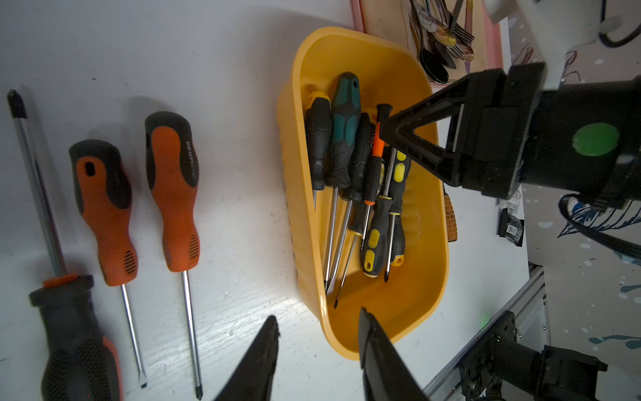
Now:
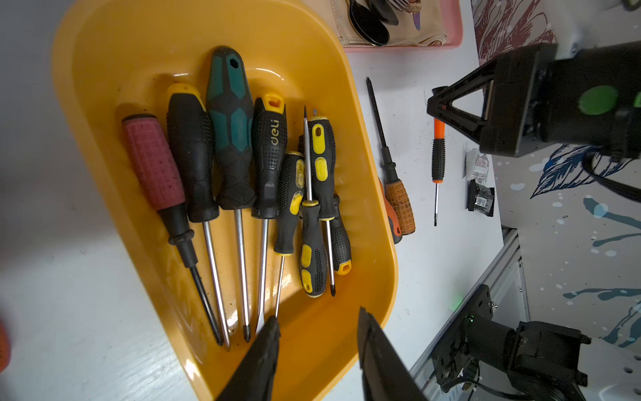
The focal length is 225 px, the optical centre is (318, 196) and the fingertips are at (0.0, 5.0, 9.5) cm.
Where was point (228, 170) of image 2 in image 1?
[338, 157]
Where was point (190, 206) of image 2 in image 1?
[310, 177]
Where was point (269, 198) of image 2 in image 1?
[359, 185]
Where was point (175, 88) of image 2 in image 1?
[317, 94]
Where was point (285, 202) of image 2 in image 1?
[367, 192]
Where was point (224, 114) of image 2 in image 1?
[343, 117]
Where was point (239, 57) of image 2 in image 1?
[358, 81]
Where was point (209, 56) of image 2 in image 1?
[338, 77]
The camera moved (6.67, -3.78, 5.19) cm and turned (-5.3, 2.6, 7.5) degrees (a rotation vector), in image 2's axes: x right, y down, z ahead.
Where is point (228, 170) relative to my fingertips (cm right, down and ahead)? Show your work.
Match in image 1: (338, 157)
Lens distortion: small
With the camera's turn undone = (338, 157) rotated by (5.3, -2.6, -7.5) degrees = (321, 134)
Disparity in x = 321 − 228 = 93 px
Pixels from centre = 321 − 318 = 3 px
Depth = (focal length × move right − pixels from centre × move ahead) ÷ disparity = (225 × 6.67 − 3 × 5.19) ÷ 93 = (1500.75 − 15.57) ÷ 93 = 1485.18 ÷ 93 = 16.0 cm
Right of the camera = (x − centre x) × depth ÷ focal length = (228 − 318) × 16.0 ÷ 225 = -6.4 cm
Down from the camera = (y − centre y) × depth ÷ focal length = (170 − 196) × 16.0 ÷ 225 = -1.8 cm
From the fingertips = (right, down, depth) − fingertips = (-6.4, -1.8, 16.0) − (0.0, 5.0, 9.5) = (-6.4, -6.8, 6.5) cm
Between the fingers? no
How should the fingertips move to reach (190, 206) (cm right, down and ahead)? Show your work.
Match in image 1: (310, 177)
Lens distortion: small
With the camera's turn undone = (310, 177) rotated by (5.3, -2.6, -7.5) degrees = (296, 158)
Disparity in x = 296 − 190 = 106 px
Pixels from centre = 296 − 318 = -22 px
Depth = (focal length × move right − pixels from centre × move ahead) ÷ disparity = (225 × 6.67 − (-22) × 5.19) ÷ 106 = (1500.75 − (-114.18)) ÷ 106 = 1614.93 ÷ 106 = 15.2 cm
Right of the camera = (x − centre x) × depth ÷ focal length = (190 − 318) × 15.2 ÷ 225 = -8.6 cm
Down from the camera = (y − centre y) × depth ÷ focal length = (206 − 196) × 15.2 ÷ 225 = 0.7 cm
From the fingertips = (right, down, depth) − fingertips = (-8.6, 0.7, 15.2) − (0.0, 5.0, 9.5) = (-8.6, -4.3, 5.7) cm
Between the fingers? no
